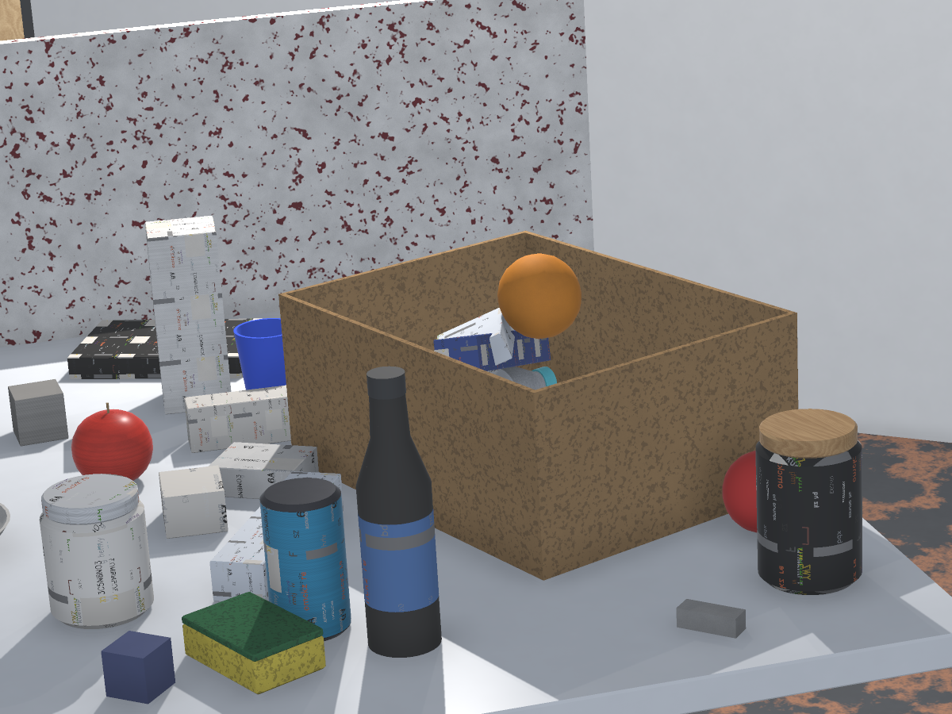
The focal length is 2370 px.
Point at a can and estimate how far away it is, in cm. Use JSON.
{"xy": [307, 552], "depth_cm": 190.0}
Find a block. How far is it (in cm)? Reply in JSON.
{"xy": [38, 412], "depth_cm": 240.3}
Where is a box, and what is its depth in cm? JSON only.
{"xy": [193, 501], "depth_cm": 214.8}
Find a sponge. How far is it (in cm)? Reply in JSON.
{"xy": [254, 642], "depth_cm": 185.6}
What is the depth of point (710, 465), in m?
2.110
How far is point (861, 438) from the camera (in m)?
4.787
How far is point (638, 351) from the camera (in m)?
2.327
